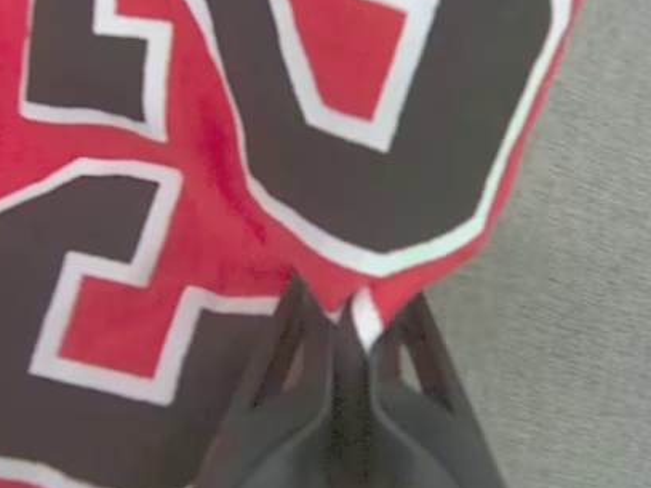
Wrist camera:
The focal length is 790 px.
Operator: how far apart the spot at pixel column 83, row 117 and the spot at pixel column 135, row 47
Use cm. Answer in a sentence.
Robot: That's roughly 1.4 centimetres.
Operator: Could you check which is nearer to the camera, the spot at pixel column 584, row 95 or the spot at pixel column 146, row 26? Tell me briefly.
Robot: the spot at pixel column 146, row 26
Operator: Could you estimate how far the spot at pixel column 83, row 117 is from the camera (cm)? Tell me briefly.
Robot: Close to 11.9 centimetres.
